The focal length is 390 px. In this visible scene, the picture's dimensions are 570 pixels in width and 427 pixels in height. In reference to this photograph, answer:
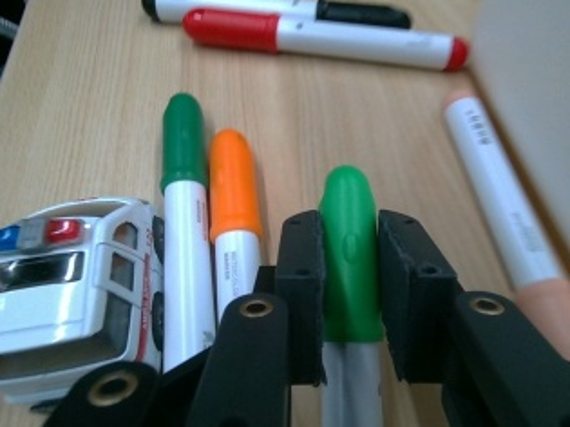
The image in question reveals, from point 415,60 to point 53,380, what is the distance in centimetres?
18.2

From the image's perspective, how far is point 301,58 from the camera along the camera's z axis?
193 mm

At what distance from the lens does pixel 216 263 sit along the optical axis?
0.417 feet

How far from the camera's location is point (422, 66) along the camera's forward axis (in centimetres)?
18.3

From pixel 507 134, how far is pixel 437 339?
0.116 metres

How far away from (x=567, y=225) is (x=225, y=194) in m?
0.116

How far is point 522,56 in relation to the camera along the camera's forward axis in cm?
13.6

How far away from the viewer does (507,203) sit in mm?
131

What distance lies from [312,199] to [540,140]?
85mm

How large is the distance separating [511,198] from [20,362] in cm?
15.1

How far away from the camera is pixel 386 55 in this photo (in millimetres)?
181

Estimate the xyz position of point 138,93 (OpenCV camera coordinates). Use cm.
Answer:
(-6.6, -5.5, 18.5)

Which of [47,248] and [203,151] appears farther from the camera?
[203,151]

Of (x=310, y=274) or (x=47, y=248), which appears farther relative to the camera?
(x=47, y=248)

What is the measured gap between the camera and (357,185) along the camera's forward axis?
114 mm

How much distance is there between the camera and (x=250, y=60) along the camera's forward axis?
0.194m

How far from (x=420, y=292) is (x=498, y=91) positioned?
0.401ft

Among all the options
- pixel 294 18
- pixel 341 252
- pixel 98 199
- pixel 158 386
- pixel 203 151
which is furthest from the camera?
pixel 294 18

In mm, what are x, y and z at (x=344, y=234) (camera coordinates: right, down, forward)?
(16, 5, 101)

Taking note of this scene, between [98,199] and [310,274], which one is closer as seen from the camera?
[310,274]

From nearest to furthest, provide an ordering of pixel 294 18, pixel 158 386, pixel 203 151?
1. pixel 158 386
2. pixel 203 151
3. pixel 294 18

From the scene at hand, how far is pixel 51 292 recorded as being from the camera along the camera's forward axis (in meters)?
0.095

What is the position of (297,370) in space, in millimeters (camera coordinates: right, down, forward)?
(3, 30, 76)
